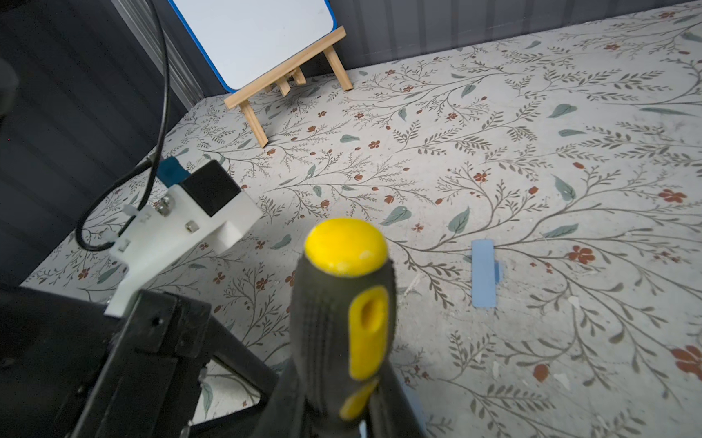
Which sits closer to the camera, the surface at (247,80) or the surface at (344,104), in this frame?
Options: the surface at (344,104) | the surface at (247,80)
the surface at (247,80)
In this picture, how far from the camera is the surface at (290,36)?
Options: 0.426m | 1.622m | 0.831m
0.426m
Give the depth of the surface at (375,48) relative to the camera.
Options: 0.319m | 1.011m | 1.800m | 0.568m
0.568m
